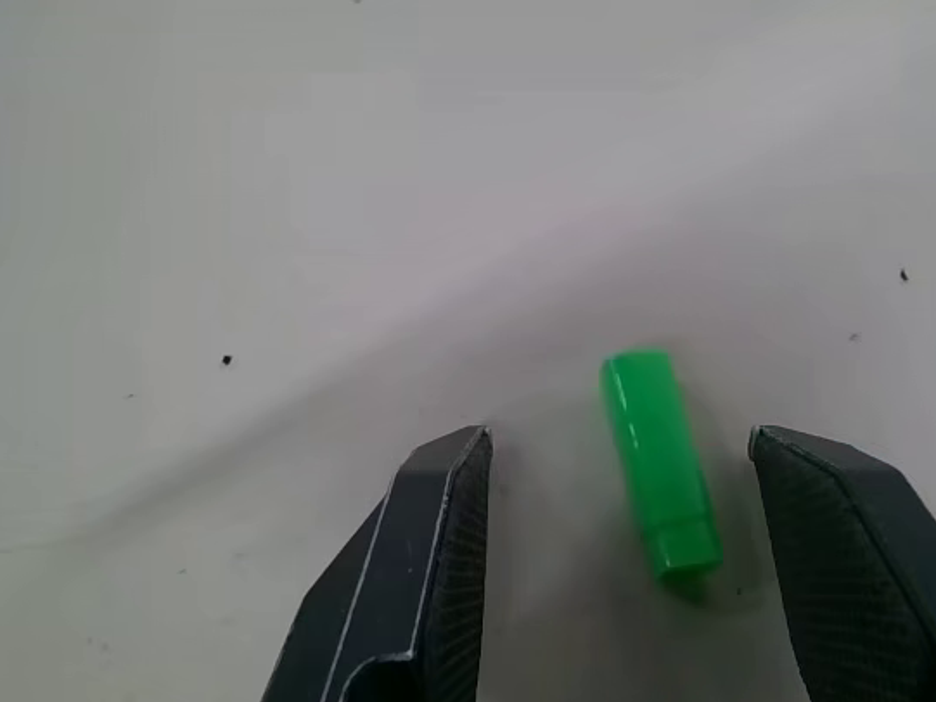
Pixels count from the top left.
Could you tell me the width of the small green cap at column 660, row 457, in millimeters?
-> 10 mm
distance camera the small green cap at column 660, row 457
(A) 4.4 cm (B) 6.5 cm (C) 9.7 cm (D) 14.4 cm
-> C
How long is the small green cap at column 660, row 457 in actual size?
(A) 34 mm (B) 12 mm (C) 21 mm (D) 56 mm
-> A
